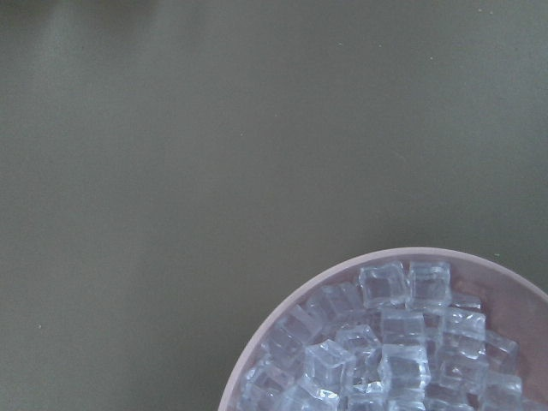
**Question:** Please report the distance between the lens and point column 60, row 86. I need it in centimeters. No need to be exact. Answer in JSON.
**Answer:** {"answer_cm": 30}

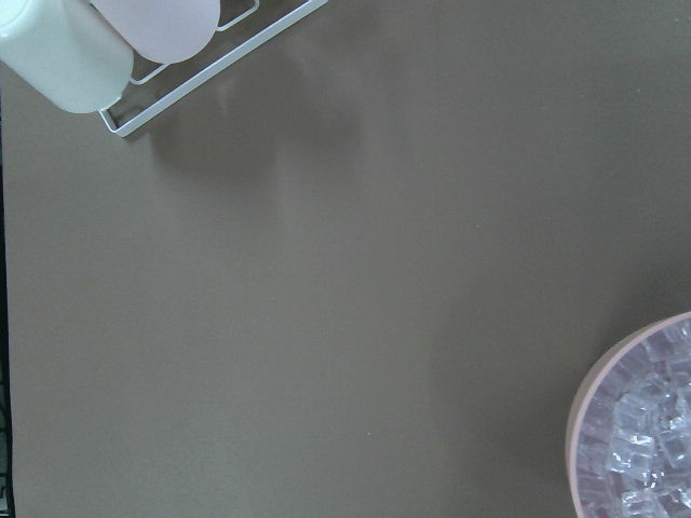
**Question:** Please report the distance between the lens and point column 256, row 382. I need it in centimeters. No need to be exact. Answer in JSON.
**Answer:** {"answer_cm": 42}

